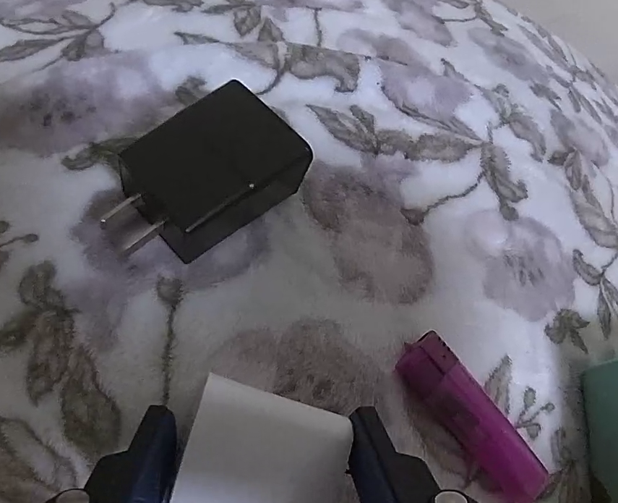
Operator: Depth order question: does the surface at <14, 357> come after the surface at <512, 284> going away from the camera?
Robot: No.
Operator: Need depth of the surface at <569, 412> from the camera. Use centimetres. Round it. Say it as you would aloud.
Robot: Seventeen centimetres.
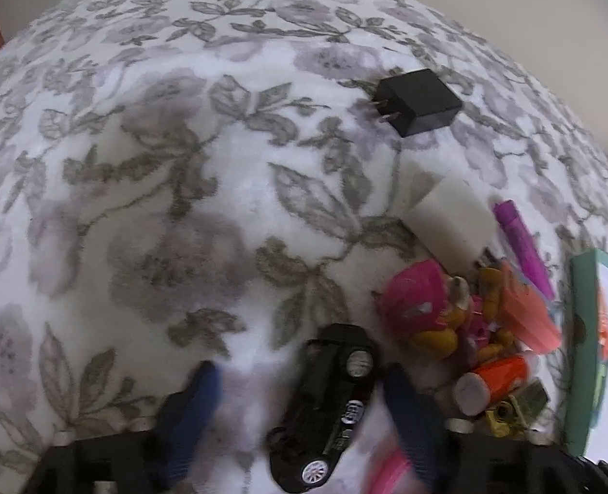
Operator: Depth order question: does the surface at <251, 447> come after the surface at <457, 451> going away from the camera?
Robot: Yes.
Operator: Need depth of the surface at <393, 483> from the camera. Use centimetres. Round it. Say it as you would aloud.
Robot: Ten centimetres.
